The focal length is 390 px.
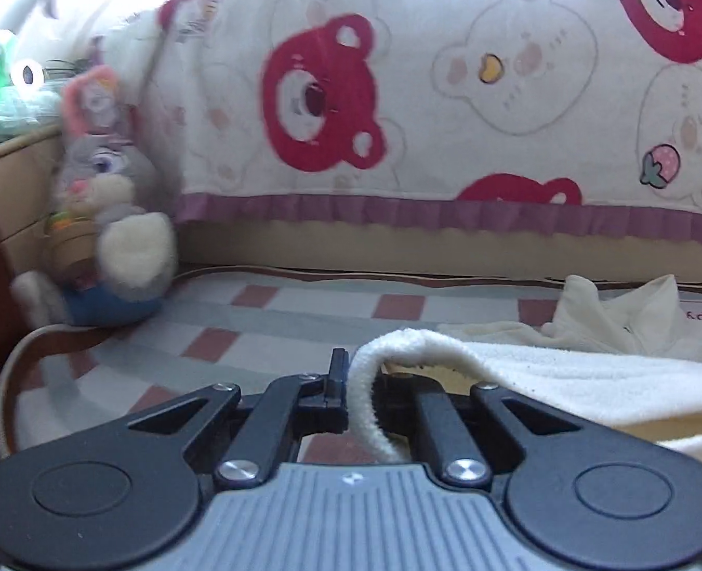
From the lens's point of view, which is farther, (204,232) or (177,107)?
(204,232)

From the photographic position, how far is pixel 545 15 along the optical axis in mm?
377

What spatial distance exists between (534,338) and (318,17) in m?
0.531

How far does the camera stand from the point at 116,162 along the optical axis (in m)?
0.560

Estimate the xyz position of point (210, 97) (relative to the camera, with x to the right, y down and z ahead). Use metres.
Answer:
(-0.238, -0.315, 0.581)

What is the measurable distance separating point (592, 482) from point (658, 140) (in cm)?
56.4

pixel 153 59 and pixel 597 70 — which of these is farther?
pixel 153 59

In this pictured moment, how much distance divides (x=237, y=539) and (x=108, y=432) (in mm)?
39

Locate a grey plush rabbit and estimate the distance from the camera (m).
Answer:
[102, 205], 0.516 m

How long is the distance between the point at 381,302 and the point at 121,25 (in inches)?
30.42

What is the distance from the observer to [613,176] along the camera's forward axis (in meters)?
0.445

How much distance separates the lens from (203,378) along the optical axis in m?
0.483

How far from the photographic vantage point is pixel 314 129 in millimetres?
560

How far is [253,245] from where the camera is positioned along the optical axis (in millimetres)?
711

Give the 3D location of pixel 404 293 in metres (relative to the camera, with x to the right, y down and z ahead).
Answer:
(0.082, 0.011, 0.601)

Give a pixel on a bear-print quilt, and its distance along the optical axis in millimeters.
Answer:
(450, 75), 461 millimeters

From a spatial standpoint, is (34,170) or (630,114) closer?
(630,114)

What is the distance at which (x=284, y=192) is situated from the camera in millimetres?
630

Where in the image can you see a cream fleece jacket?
[595,378]

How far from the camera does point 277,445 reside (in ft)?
0.230
